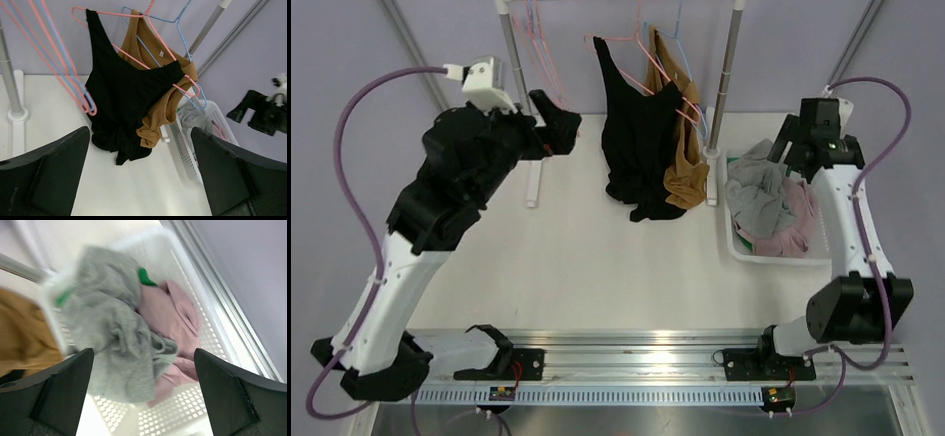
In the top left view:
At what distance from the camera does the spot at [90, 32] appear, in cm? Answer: 46.5 centimeters or so.
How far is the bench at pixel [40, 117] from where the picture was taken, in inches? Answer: Roughly 23.4 inches from the viewpoint.
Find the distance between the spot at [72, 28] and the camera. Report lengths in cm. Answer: Approximately 56.2 centimeters.
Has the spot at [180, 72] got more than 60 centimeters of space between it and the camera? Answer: No
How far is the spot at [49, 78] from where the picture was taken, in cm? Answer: Close to 68.9 centimeters.
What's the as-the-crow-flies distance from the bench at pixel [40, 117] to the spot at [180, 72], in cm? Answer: Roughly 48.8 centimeters.
